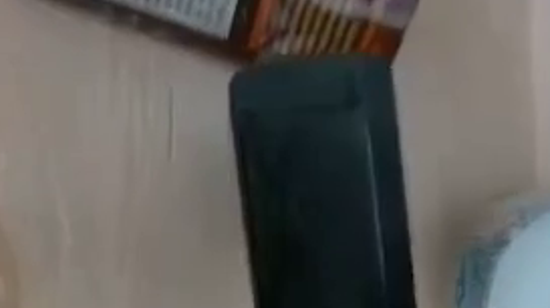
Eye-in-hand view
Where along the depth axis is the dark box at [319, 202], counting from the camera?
around 12.0 cm
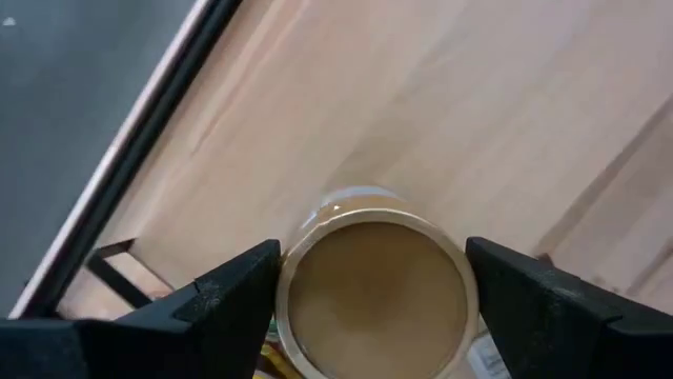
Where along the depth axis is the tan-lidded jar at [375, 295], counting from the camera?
around 9.6 cm
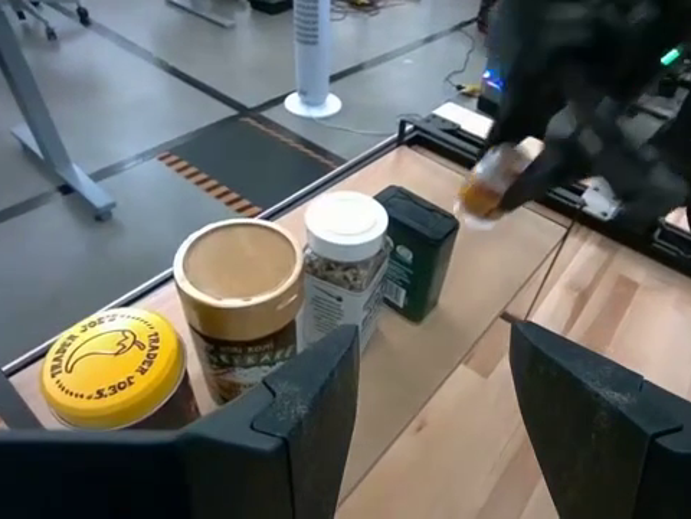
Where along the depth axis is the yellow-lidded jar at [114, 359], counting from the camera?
around 18.3 cm
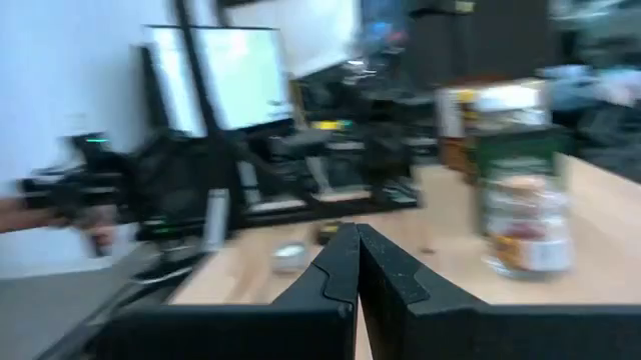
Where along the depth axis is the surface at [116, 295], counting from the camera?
around 211.3 cm
